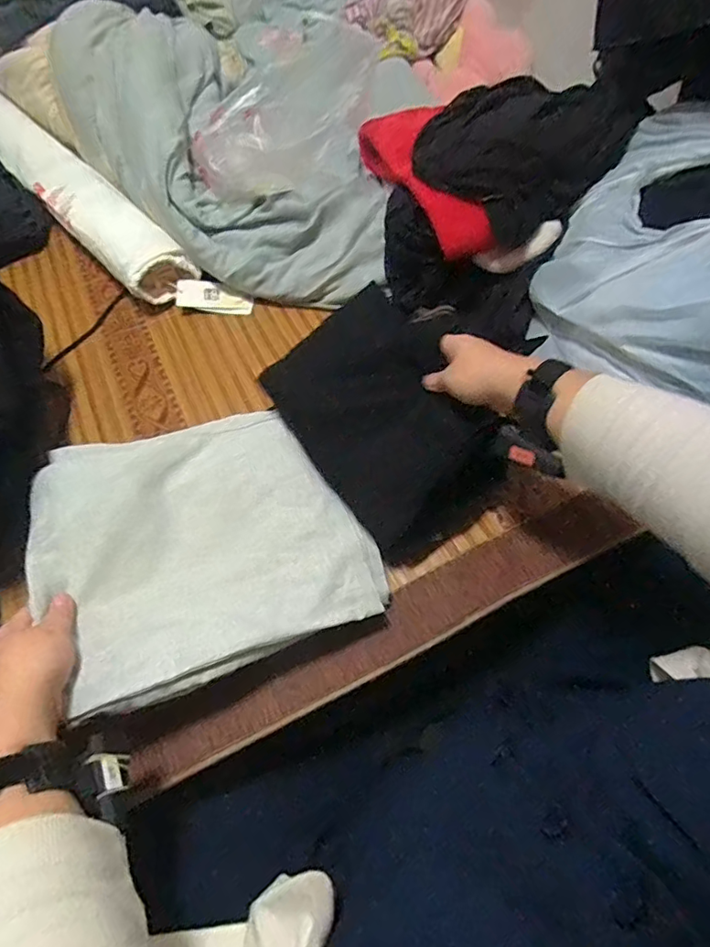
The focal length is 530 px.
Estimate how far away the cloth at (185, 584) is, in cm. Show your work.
Edge pixels: (29, 612), (340, 499)
Real size ≈ 33.8 cm
Apparent size = √((340 - 29)² + (612 - 499)²) = 331 px
Distance from the camera = focal length × real size / apparent size = 530 × 33.8 / 331 = 54.1 cm
